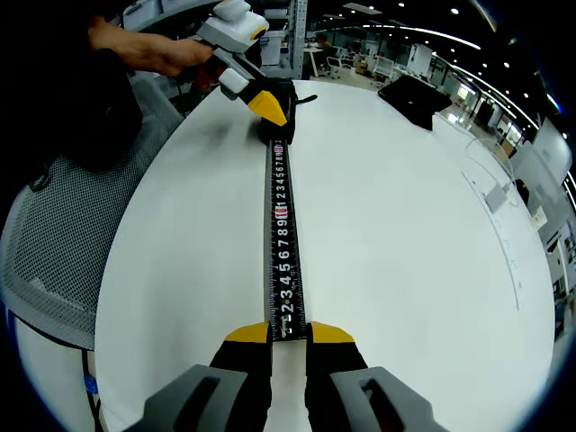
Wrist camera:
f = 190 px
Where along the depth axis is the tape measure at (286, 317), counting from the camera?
Roughly 0.111 meters.

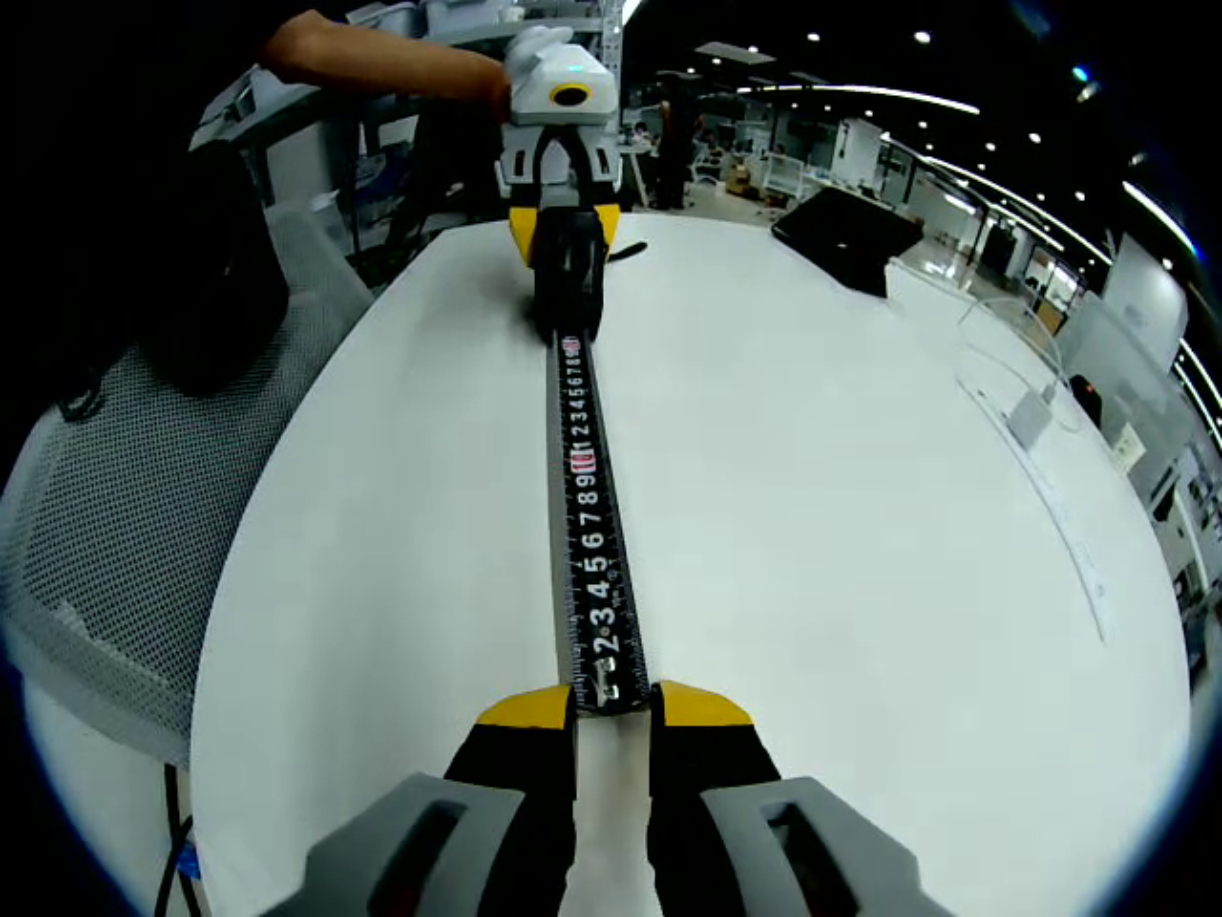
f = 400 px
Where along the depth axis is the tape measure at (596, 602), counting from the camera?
Roughly 0.133 meters.

